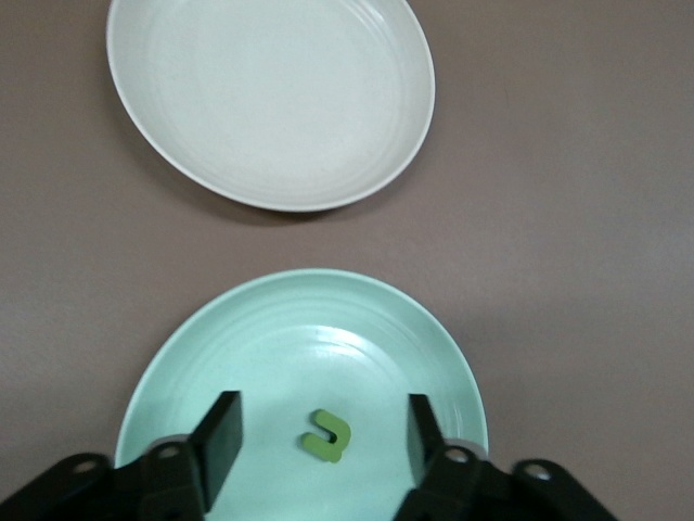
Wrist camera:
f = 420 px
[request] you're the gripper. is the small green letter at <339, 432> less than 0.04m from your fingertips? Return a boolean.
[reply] False
